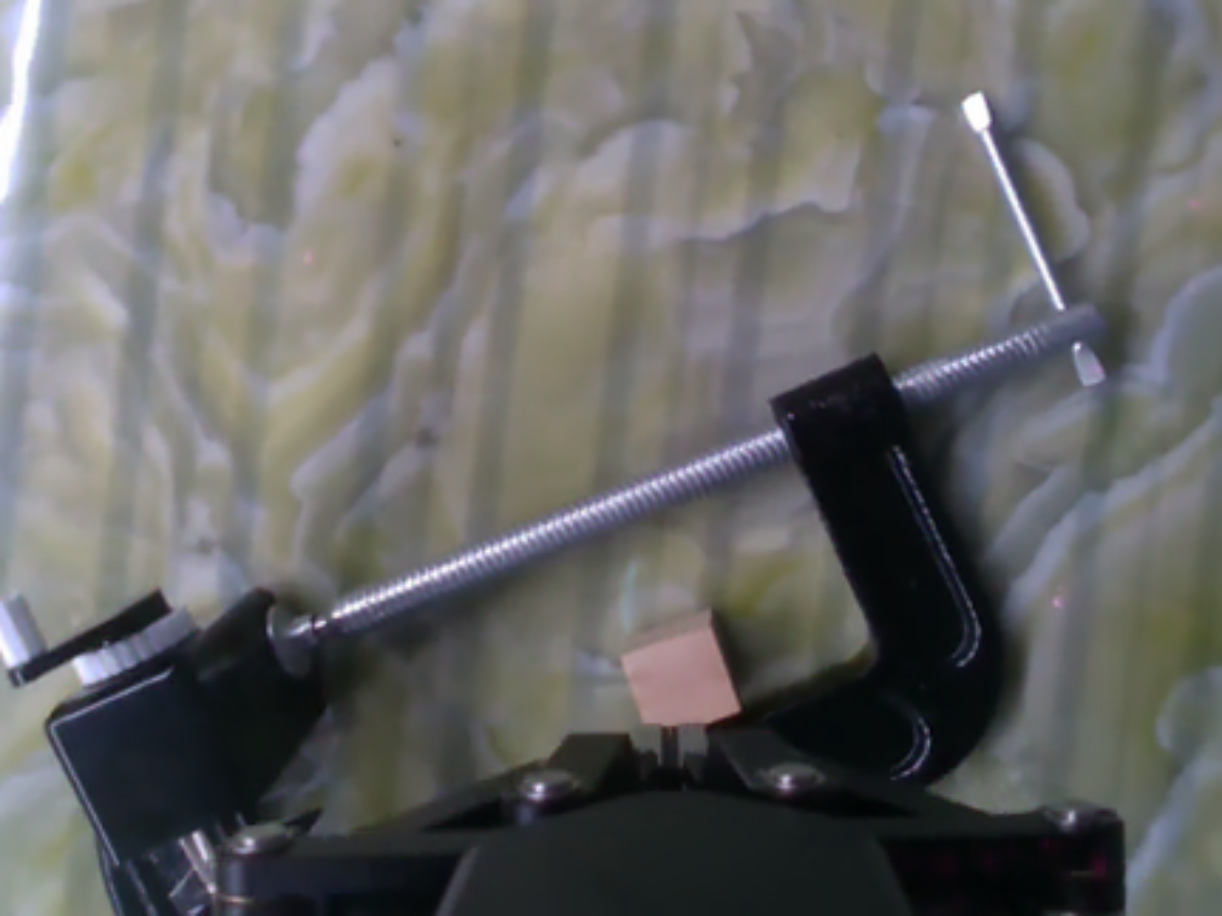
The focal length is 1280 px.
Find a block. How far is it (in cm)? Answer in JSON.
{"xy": [676, 670], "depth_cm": 38.4}
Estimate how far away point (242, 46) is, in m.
0.404
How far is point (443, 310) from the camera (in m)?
0.405
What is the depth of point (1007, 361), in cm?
38.7
